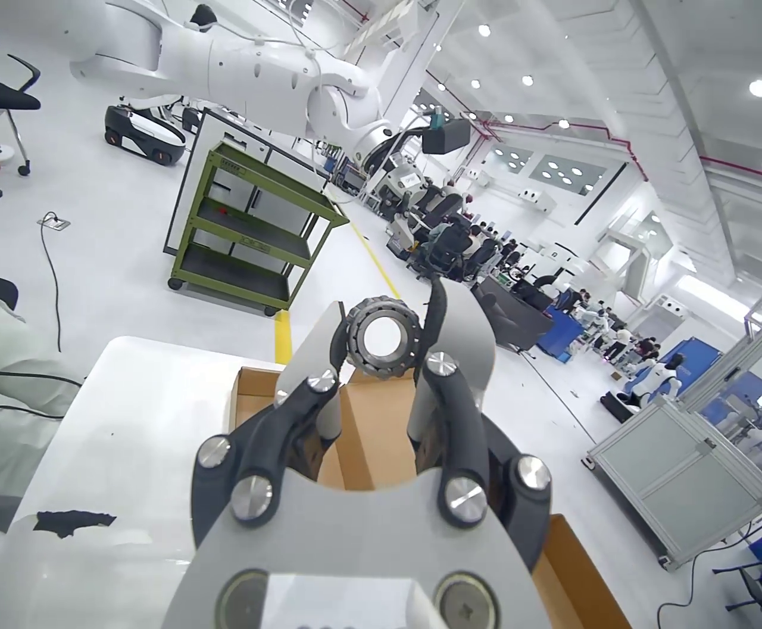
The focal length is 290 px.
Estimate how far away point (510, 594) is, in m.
0.044
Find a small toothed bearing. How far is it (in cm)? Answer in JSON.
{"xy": [371, 308], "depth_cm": 12.2}
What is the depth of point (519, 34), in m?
4.072
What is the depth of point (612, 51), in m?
3.259
